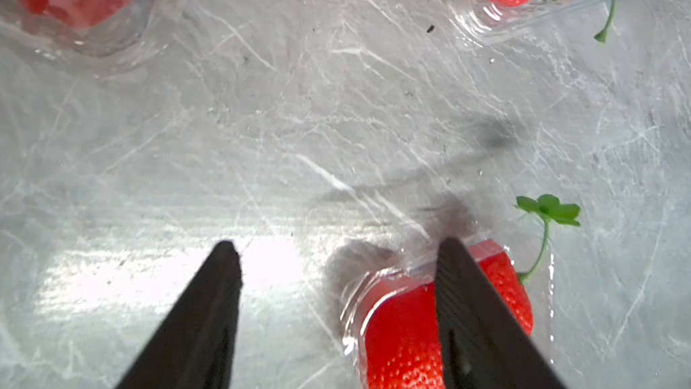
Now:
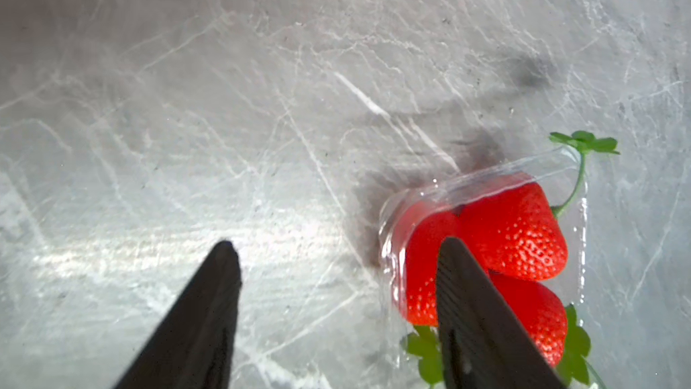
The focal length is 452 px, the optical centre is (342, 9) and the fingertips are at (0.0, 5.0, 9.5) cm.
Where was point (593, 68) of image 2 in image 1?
[563, 123]
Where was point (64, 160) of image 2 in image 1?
[30, 266]
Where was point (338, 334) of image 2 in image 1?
out of view
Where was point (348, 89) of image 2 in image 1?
[311, 169]
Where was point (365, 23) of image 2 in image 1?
[326, 105]
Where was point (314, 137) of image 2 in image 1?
[279, 219]
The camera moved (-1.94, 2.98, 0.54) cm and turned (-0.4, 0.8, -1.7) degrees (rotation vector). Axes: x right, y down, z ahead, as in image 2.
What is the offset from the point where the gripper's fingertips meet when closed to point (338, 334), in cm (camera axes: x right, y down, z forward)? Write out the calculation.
Match in image 1: out of view, so can't triangulate
Depth: about 18.6 cm
Right of the camera: about -0.2 cm
Down from the camera: about 12.6 cm
Offset = (right, down, depth) - fingertips = (-0.2, 12.6, 18.6) - (0.0, 5.0, 9.5) = (-0.2, 7.6, 9.1) cm
Between the fingers? no
